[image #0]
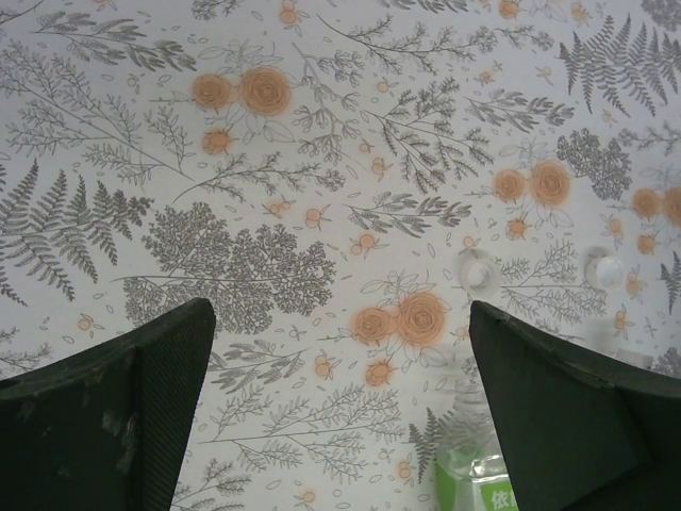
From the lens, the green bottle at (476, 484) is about 29.2 cm away.
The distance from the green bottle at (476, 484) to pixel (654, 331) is 24.3 cm.
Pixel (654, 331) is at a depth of 39.1 cm.
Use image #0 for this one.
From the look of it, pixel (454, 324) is 35.0 cm from the camera.
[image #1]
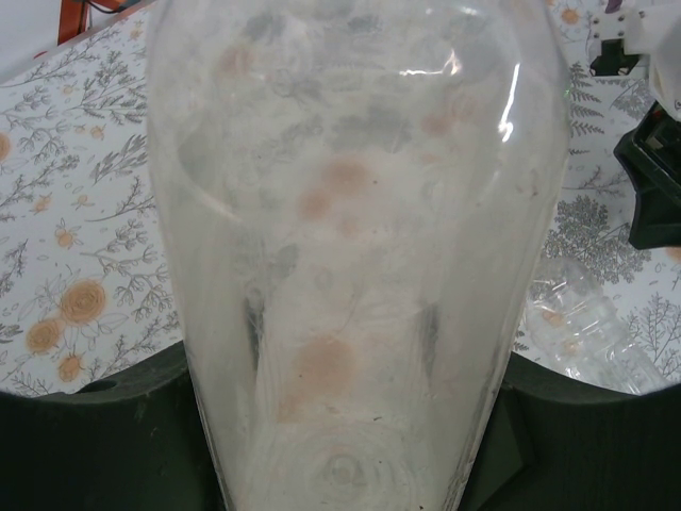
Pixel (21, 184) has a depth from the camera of 40.4 cm.
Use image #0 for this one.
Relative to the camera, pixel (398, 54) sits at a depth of 35.1 cm.
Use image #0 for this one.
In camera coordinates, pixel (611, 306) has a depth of 38.2 cm.
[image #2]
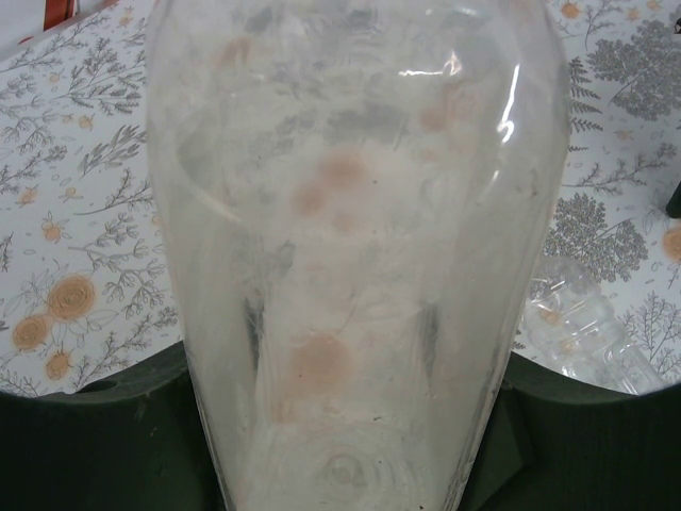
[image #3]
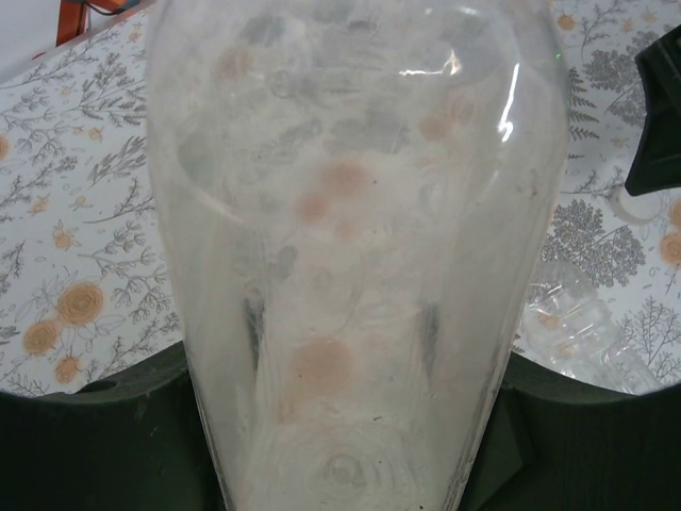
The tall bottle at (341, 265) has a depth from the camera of 29.3 cm.
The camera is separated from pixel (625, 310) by 35.6 cm.
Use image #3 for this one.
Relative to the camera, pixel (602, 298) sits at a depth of 35.9 cm.
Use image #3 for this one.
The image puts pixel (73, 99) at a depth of 43.8 cm.
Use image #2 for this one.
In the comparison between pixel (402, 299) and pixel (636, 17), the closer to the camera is pixel (402, 299).
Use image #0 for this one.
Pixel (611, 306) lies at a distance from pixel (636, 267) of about 4.6 cm.
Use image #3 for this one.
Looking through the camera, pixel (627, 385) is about 33.5 cm away.
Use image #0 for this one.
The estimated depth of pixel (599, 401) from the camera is 7.2 cm.
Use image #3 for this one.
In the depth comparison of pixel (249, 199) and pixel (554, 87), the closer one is pixel (249, 199).
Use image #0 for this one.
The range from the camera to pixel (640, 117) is 39.8 cm.
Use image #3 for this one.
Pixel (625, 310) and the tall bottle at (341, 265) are 25.7 cm apart.
